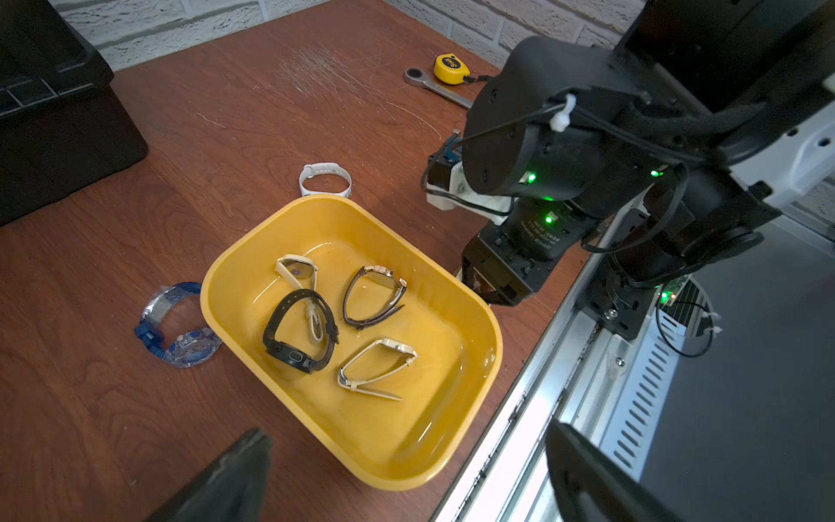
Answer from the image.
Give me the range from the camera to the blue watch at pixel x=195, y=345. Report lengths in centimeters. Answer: 25.4 cm
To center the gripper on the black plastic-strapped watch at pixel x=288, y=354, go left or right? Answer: left
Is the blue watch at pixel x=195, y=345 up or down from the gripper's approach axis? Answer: down
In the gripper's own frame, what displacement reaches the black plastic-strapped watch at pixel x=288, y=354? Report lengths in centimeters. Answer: left 11.3 cm / down 10.0 cm / forward 14.3 cm
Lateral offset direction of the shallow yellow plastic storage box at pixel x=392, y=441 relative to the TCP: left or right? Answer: left
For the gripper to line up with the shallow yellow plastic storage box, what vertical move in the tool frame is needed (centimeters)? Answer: down 15.8 cm
